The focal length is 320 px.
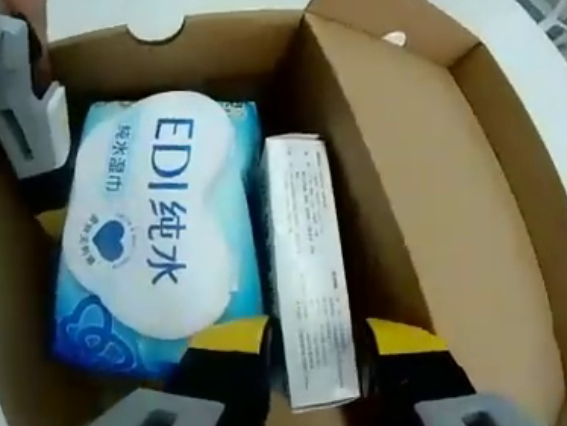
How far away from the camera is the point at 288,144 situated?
0.136 m

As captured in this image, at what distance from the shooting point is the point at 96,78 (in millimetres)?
134

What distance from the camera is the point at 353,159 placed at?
126mm

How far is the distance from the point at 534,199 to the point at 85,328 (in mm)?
271

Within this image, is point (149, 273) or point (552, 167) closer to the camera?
point (149, 273)

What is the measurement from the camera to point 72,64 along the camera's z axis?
0.120 m

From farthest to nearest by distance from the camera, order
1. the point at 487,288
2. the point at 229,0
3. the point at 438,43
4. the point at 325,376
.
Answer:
the point at 229,0, the point at 438,43, the point at 487,288, the point at 325,376

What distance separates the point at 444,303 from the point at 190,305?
9.4 centimetres

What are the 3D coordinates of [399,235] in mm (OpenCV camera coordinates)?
(41, 9, 109)

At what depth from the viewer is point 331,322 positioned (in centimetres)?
11.3

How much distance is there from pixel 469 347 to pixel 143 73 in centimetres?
19.6

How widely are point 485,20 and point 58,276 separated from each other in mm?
625

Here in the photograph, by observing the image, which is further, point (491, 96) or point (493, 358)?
point (491, 96)

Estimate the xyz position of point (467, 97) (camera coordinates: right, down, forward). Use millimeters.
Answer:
(144, -88, 210)

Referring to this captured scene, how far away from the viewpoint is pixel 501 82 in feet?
0.609

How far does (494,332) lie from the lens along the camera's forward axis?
0.381ft

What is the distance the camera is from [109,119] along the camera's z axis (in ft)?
0.433

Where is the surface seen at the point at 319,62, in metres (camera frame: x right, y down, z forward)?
(0.016, -0.070, 0.138)

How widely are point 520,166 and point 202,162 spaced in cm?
21.0

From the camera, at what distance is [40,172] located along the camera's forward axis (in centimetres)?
10.5

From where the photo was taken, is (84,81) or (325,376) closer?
(325,376)

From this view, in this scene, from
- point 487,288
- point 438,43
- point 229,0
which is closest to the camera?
point 487,288

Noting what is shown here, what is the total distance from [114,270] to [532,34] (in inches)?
31.11
